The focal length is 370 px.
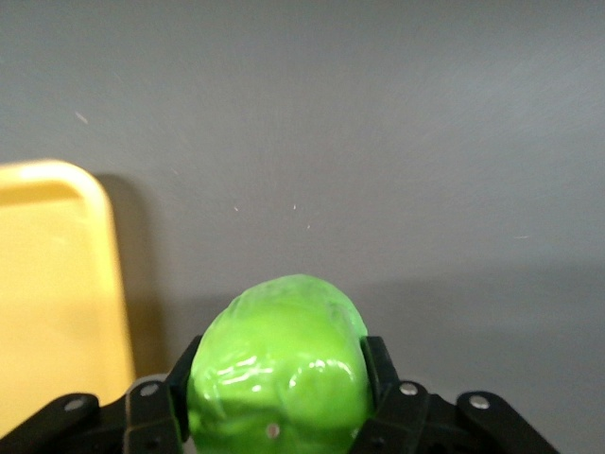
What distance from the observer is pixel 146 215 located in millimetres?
277

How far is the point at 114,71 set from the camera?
0.273 m

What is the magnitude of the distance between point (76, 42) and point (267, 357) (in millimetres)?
288

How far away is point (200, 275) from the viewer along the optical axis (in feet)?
0.913

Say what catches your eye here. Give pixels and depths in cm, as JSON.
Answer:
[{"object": "apple", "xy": [280, 369], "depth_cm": 11.8}]

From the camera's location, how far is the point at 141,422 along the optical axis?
93mm

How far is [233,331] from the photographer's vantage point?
127 millimetres

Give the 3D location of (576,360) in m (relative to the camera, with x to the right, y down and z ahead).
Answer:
(0.202, 0.099, 0.270)

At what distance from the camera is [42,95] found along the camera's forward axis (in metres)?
0.276

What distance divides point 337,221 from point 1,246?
0.857ft

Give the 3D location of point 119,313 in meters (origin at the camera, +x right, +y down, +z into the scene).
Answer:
(-0.137, 0.063, 0.269)

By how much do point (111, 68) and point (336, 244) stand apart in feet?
0.704

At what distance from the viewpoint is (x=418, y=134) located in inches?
10.49

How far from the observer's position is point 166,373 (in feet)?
0.929
